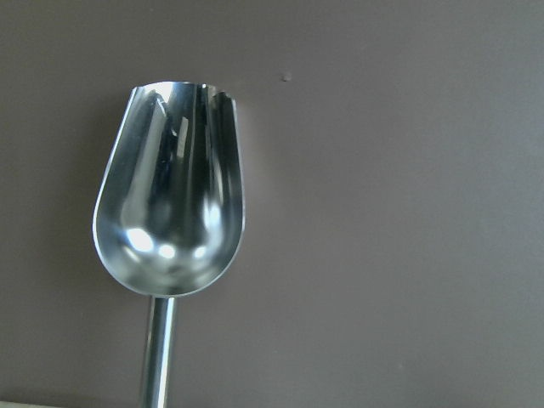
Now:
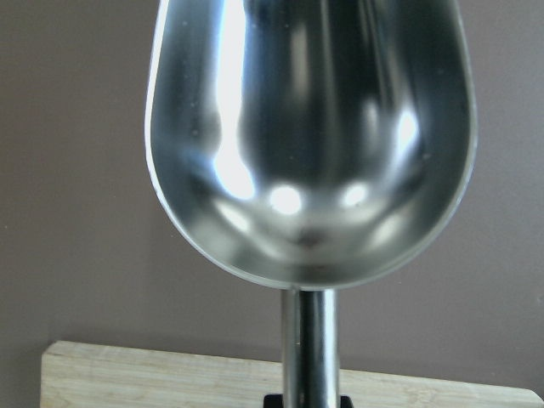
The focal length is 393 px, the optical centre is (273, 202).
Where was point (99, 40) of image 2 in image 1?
[13, 165]
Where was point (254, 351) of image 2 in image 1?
out of view
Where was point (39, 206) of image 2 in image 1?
out of view
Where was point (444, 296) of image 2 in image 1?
[302, 363]
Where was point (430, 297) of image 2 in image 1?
[290, 364]
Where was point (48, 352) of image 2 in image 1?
out of view
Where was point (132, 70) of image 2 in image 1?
[39, 187]
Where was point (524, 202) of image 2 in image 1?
[362, 285]
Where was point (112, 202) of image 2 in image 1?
[28, 290]
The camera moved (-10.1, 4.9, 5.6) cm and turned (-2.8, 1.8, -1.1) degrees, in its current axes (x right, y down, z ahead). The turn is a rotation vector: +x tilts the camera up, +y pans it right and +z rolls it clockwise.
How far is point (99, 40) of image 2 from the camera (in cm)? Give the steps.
In image 1: (13, 165)
Lens distortion: small
Without the rotation = (13, 165) rotated by (2.8, -1.8, 1.1) degrees = (-6, 139)
Parallax in x = -6 - 99 = -105 px
Pixels from centre = -6 - 273 = -279 px
Depth = (focal length * move right - pixels from centre * move ahead) / parallax = (393 * (-10.1) - (-279) * 5.6) / (-105) = (-3969.3 - (-1562.4)) / (-105) = -2406.9 / (-105) = 22.9 cm
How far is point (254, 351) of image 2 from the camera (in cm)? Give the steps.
In image 1: out of view, so can't triangulate
Depth by eye ≈ 26.1 cm
